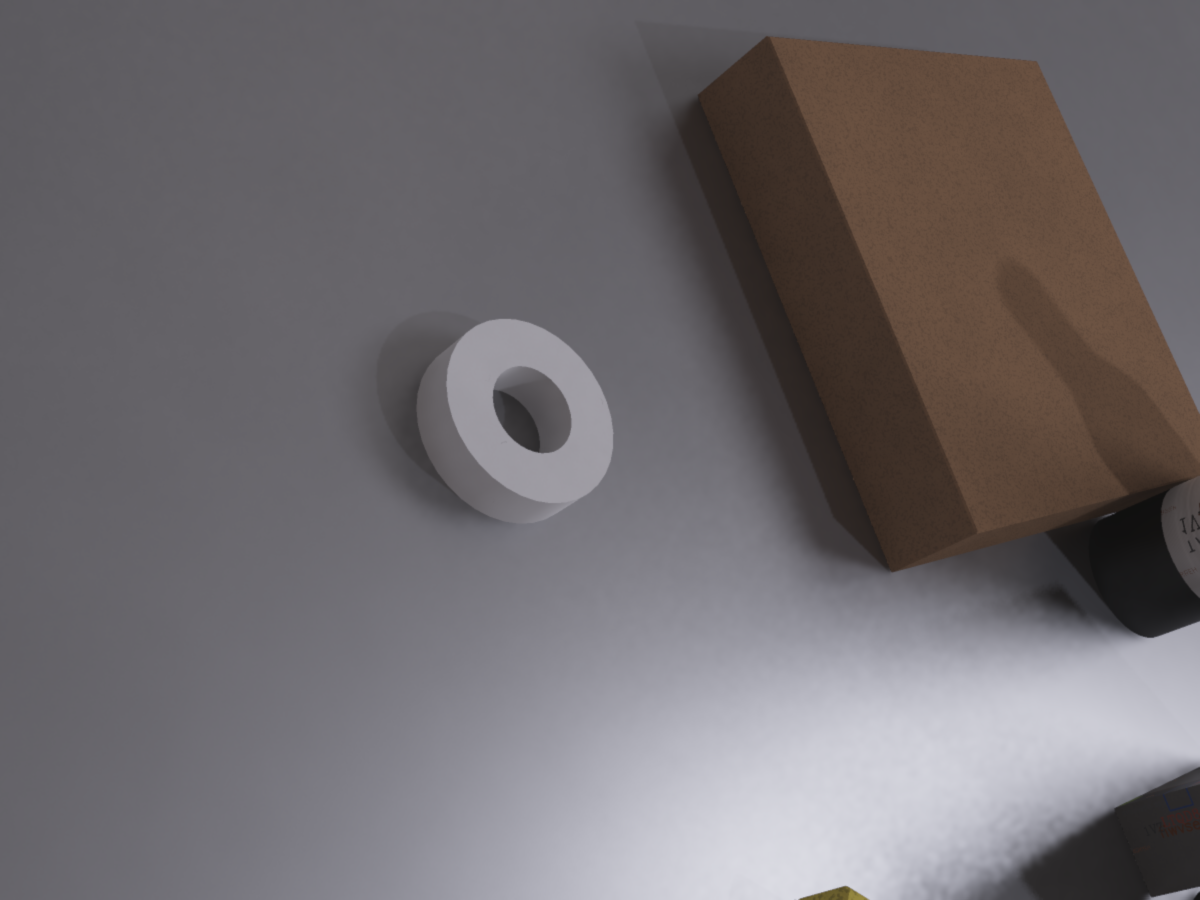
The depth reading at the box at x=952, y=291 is 672 mm.
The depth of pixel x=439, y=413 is 522 mm.
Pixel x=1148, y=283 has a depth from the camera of 879 mm.
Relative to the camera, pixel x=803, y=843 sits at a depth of 562 mm.
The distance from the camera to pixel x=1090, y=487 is 677 mm.
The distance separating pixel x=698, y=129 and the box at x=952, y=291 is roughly 128 mm.
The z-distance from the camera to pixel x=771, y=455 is 633 mm.
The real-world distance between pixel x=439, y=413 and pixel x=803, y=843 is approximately 198 mm.
